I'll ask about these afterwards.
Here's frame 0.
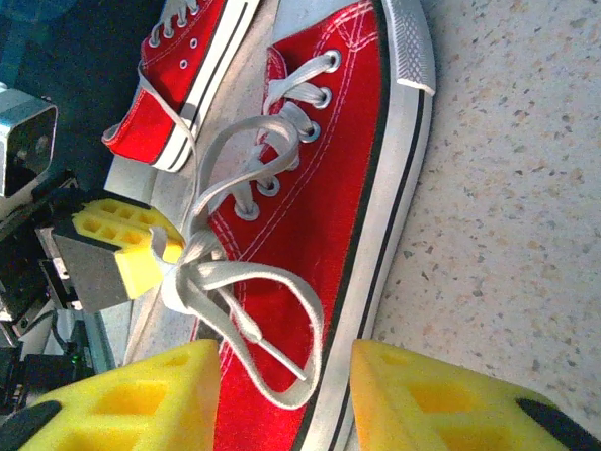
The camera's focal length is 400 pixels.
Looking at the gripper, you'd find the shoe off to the left in this shot.
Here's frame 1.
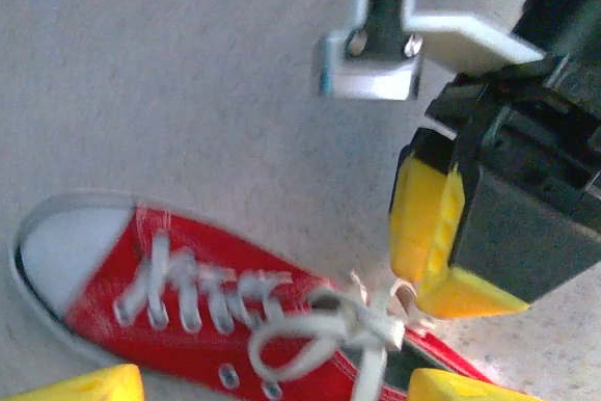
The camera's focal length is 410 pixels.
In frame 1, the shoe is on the left.
